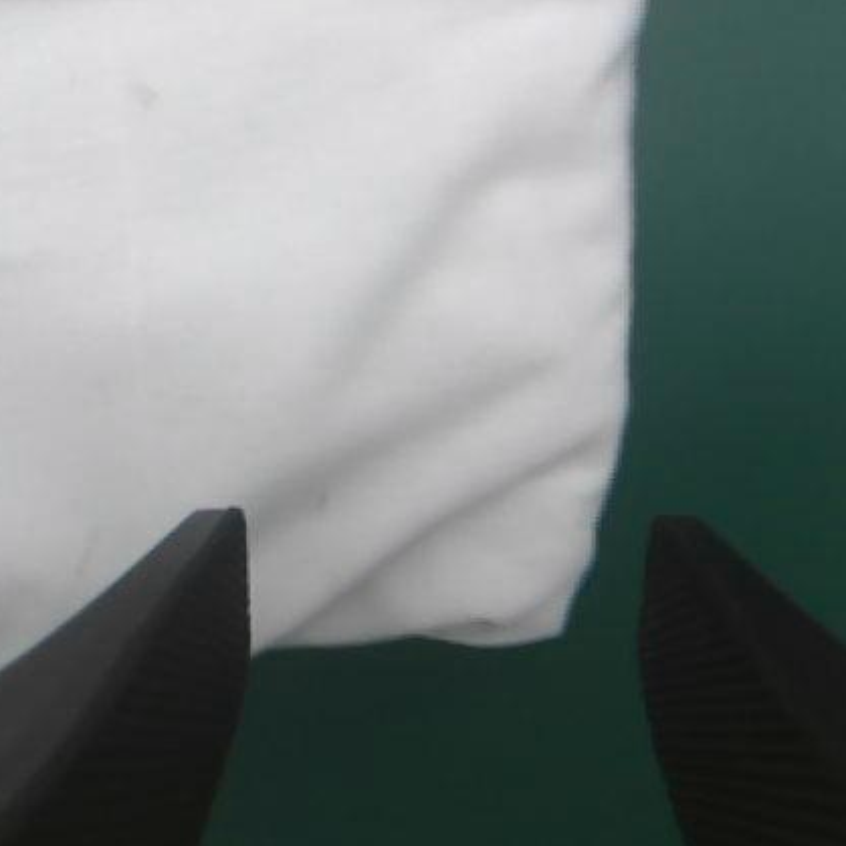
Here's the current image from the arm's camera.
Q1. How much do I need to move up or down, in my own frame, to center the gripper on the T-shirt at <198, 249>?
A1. Up: 0.7 inches.

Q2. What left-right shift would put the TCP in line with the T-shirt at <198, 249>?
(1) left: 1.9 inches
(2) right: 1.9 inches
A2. (1) left: 1.9 inches

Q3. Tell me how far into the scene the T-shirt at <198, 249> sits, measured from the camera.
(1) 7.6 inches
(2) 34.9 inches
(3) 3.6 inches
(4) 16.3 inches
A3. (1) 7.6 inches

